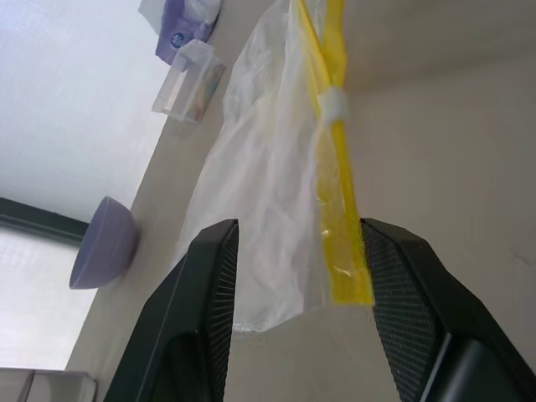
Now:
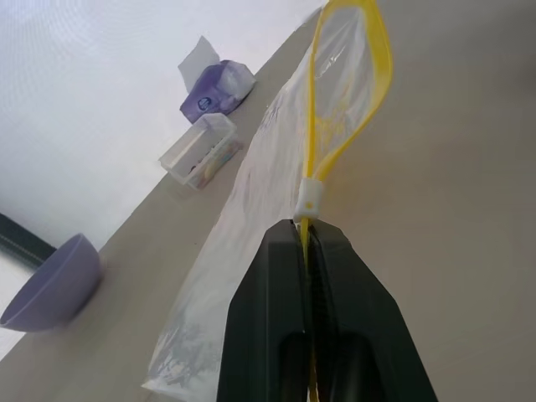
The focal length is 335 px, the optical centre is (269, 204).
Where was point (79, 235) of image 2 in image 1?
[105, 198]
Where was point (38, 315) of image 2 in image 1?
[98, 272]
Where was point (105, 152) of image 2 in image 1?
[102, 122]
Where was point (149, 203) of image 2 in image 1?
[158, 154]
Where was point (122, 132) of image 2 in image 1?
[110, 97]
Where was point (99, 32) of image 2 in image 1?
out of view
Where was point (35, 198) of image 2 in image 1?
[57, 184]
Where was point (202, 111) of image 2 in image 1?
[177, 49]
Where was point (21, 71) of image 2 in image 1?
out of view
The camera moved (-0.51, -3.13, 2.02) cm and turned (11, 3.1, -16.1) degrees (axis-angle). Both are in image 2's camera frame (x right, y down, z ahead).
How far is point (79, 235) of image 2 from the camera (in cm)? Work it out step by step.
Same point in image 1: (105, 198)
Lens distortion: small
With the camera's turn undone = (105, 198) rotated by (-11, -3.1, 16.1) degrees = (81, 213)
Shift in y = 213 - 235 = -22 px
Pixels from centre = 213 - 204 = 9 px
Depth = (focal length * move down - pixels from centre * move ahead) / shift = (335 * (-3.13) - 9 * 2.02) / (-22) = (-1048.55 - 18.18) / (-22) = -1066.73 / (-22) = 48.5 cm
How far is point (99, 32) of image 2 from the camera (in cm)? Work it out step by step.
Same point in image 1: out of view, so can't triangulate
Depth by eye ~ 68.1 cm
